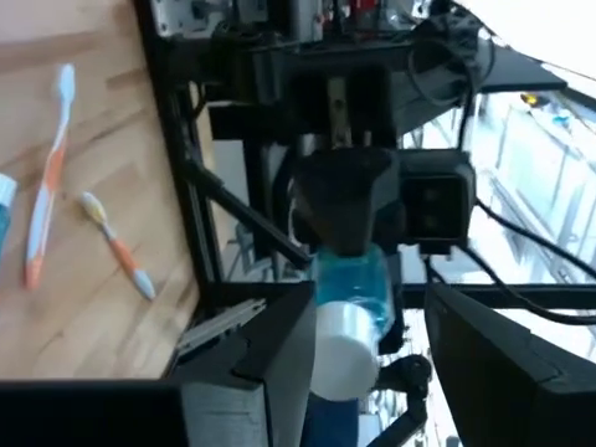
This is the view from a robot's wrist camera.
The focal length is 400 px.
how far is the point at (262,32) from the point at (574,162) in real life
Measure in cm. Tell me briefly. The distance separating the point at (574,162) and the point at (262,32) is roughly 370.8cm.
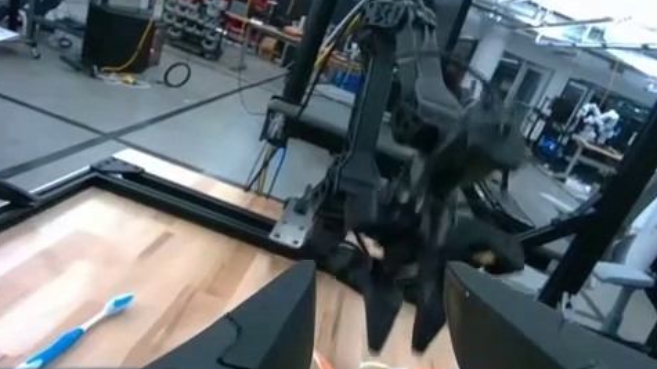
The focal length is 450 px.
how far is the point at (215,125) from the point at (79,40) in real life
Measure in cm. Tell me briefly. The distance separating the point at (79,40) and the point at (215,125) is roughly 161.5cm.
